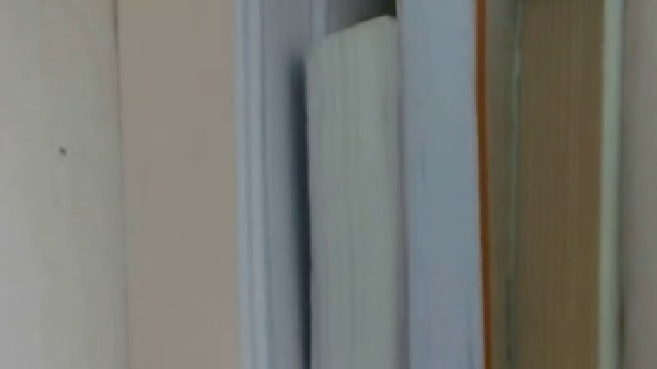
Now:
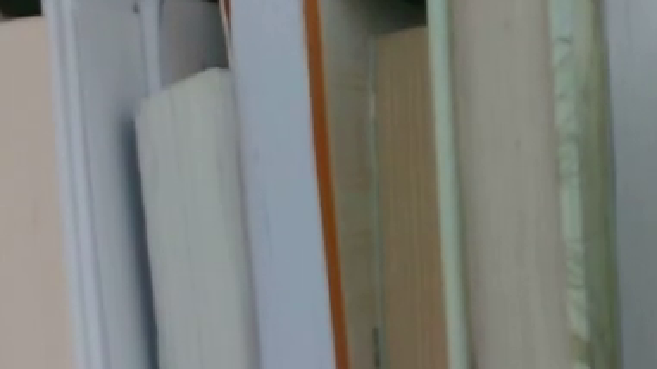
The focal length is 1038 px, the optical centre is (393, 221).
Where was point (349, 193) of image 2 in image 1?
[503, 144]
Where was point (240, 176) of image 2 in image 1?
[403, 120]
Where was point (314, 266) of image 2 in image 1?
[469, 210]
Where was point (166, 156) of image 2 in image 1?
[332, 97]
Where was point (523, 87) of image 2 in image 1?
out of view
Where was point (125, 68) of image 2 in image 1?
[295, 11]
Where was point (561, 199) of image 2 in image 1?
out of view
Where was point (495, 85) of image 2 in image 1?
out of view
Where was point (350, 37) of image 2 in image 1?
out of view
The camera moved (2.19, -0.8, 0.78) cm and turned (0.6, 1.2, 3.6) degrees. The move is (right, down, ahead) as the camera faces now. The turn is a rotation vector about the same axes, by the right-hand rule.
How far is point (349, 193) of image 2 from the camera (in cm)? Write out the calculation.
In image 1: (503, 144)
Lens distortion: small
Corrected for the turn = (503, 144) rotated by (-0.6, -1.2, -3.6) degrees = (476, 149)
Parallax in x = 476 − 349 = 127 px
Pixels from centre = 476 − 393 = 83 px
Depth = (focal length × move right − pixels from centre × move ahead) / parallax = (1038 × 2.19 − 83 × 0.78) / 127 = (2273.22 − 64.74) / 127 = 2208.48 / 127 = 17.4 cm
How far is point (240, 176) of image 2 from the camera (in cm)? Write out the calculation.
In image 1: (403, 120)
Lens distortion: small
Corrected for the turn = (403, 120) rotated by (-0.6, -1.2, -3.6) degrees = (375, 131)
Parallax in x = 375 − 240 = 135 px
Pixels from centre = 375 − 393 = -18 px
Depth = (focal length × move right − pixels from centre × move ahead) / parallax = (1038 × 2.19 − (-18) × 0.78) / 135 = (2273.22 − (-14.04)) / 135 = 2287.26 / 135 = 16.9 cm
